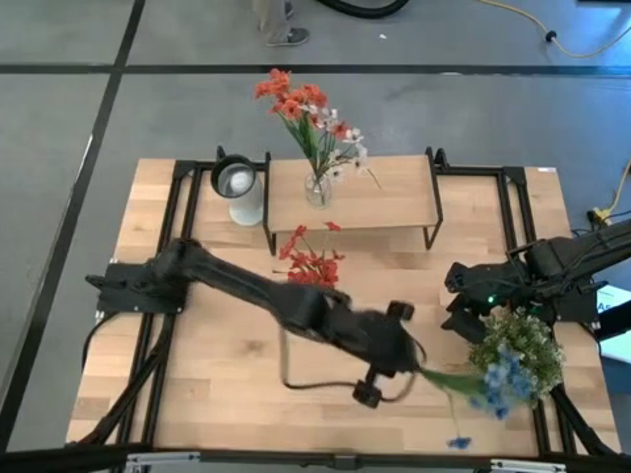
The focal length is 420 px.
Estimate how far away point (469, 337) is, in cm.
76.7
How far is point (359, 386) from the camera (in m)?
0.693
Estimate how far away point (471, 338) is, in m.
0.768
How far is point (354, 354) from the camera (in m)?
0.672
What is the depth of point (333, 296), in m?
0.640
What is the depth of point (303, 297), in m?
0.627
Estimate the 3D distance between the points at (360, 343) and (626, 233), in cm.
48.7
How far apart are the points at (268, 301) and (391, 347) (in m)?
0.201
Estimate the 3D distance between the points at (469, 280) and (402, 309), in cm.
13.0
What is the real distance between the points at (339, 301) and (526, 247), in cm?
34.5
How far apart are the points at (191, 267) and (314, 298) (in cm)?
19.5
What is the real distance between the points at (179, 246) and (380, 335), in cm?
36.7
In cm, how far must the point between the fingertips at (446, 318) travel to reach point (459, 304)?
4.2
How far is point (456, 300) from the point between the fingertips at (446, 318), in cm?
4.5
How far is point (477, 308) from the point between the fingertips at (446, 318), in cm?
10.2
